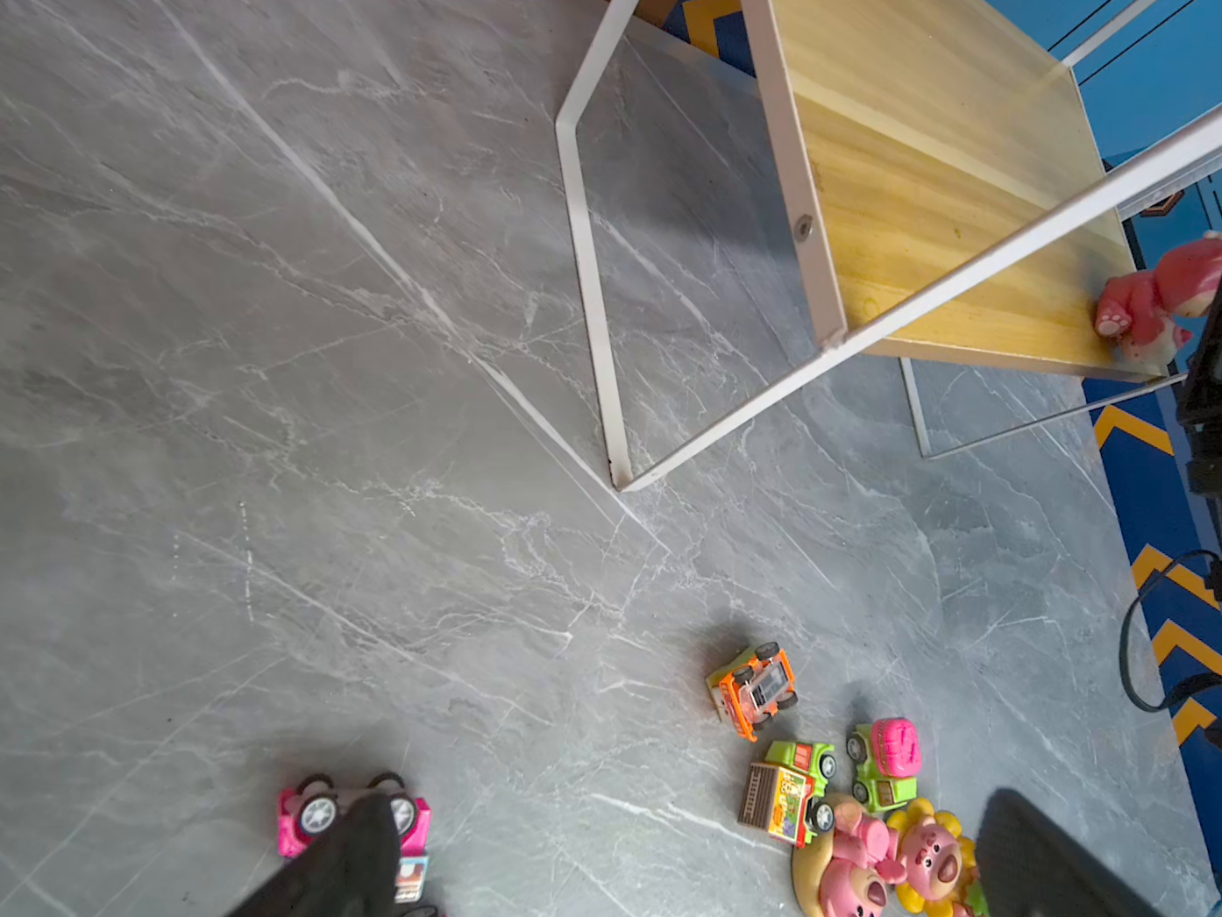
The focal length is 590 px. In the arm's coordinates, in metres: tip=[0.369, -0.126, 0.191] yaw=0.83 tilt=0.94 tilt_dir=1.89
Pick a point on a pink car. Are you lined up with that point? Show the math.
Pink car: pixel (313, 803)
Where the gripper would land, going straight down: (435, 751)
Gap right in the picture: about -0.042 m
Gap up in the picture: about -0.011 m
Picture right, in the arm's axes = (cos(yaw), sin(yaw)) = (cos(0.83), sin(0.83)) = (0.675, 0.738)
Picture up, in the arm's axes = (-sin(yaw), cos(yaw)) = (-0.738, 0.675)
Move = gap right * picture right + gap up * picture up = -0.042 * (0.675, 0.738) + (-0.011) * (-0.738, 0.675) = (-0.020, -0.038) m
New position = tip + move = (0.369, -0.126) + (-0.020, -0.038) = (0.349, -0.164) m
Distance to move = sqrt((-0.020)^2 + (-0.038)^2) = 0.043 m
Lined up (within 0.02 m)? 0.043 >= 0.02, so no
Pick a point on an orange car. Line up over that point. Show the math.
Orange car: pixel (751, 686)
Where the gripper would land, going straight down: (435, 751)
Gap right in the picture: about 0.138 m
Gap up in the picture: about 0.022 m
Picture right, in the arm's axes = (cos(yaw), sin(yaw)) = (cos(0.83), sin(0.83)) = (0.675, 0.738)
Picture up, in the arm's axes = (-sin(yaw), cos(yaw)) = (-0.738, 0.675)
Move = gap right * picture right + gap up * picture up = 0.138 * (0.675, 0.738) + 0.022 * (-0.738, 0.675) = (0.077, 0.117) m
New position = tip + move = (0.369, -0.126) + (0.077, 0.117) = (0.446, -0.009) m
Distance to move = sqrt(0.077^2 + 0.117^2) = 0.140 m
Lined up before the move (within 0.02 m)? 0.140 >= 0.02, so no
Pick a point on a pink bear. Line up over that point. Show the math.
Pink bear: pixel (1143, 299)
Where the gripper would land, going straight down: (435, 751)
Gap right in the picture: about 0.255 m
Gap up in the picture: about 0.185 m
Picture right, in the arm's axes = (cos(yaw), sin(yaw)) = (cos(0.83), sin(0.83)) = (0.675, 0.738)
Picture up, in the arm's axes = (-sin(yaw), cos(yaw)) = (-0.738, 0.675)
Move = gap right * picture right + gap up * picture up = 0.255 * (0.675, 0.738) + 0.185 * (-0.738, 0.675) = (0.036, 0.313) m
New position = tip + move = (0.369, -0.126) + (0.036, 0.313) = (0.405, 0.187) m
Distance to move = sqrt(0.036^2 + 0.313^2) = 0.315 m
Lined up before the move (within 0.02 m)? 0.315 >= 0.02, so no
